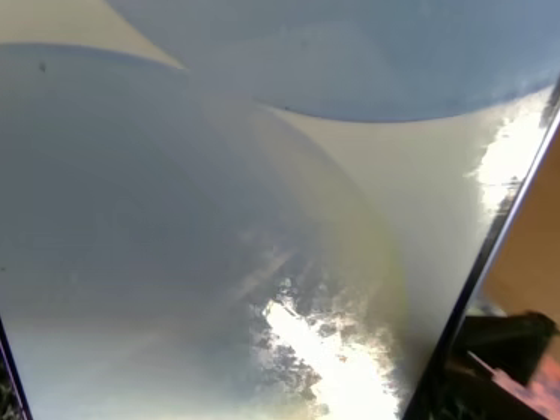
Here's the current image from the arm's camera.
(1) please estimate depth for the surface at (x=334, y=138)
Solution: The depth of the surface at (x=334, y=138) is 6.2 cm.
(2) What margin of depth does the surface at (x=54, y=408) have over the surface at (x=96, y=207)?
Solution: Compared with the surface at (x=96, y=207), the surface at (x=54, y=408) is farther from the lens by 2.4 cm.
(3) What depth does the camera see the surface at (x=559, y=155) at?
Solution: The camera is separated from the surface at (x=559, y=155) by 82.6 cm.
(4) How far is the surface at (x=344, y=303) from me, looking through this camera?
Solution: The surface at (x=344, y=303) is at a depth of 7.7 cm.
(5) What distance separates the surface at (x=113, y=132) from the camera?
Solution: The range from the camera to the surface at (x=113, y=132) is 5.8 cm.
(6) Distance from the surface at (x=96, y=207) to the surface at (x=334, y=138)?
Solution: Going straight from the surface at (x=334, y=138) to the surface at (x=96, y=207) covers 3.3 cm.
(7) distance from camera to the surface at (x=203, y=218)?
Solution: The surface at (x=203, y=218) appears at a camera distance of 6.6 cm.
